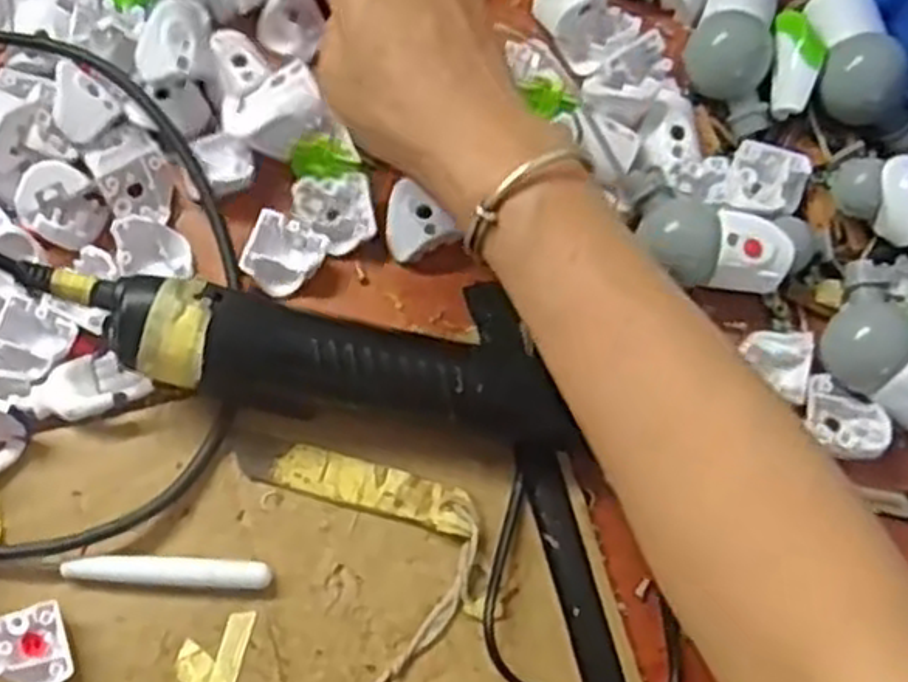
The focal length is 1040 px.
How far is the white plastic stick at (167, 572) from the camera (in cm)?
40.2
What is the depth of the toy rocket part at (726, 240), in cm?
43.2
